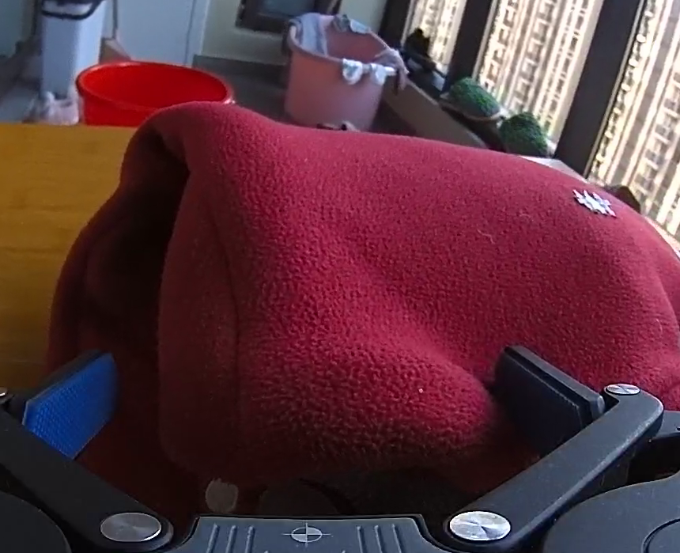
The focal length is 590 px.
(1) Estimate depth: the spot at (x=396, y=26). (Unit: meters)
Solution: It's roughly 2.51 m from the lens.
(2) What's the depth of the wooden table at pixel (x=18, y=229) in this frame (meters)? (Use "none" if it's out of view.)
Solution: About 0.30 m.
(3) At what distance from the camera does the red fleece garment at pixel (x=382, y=276) appear (meters)? (Use "none" if it's out of view.)
Solution: About 0.14 m.
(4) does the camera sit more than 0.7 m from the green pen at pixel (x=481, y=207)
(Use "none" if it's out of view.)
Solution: none
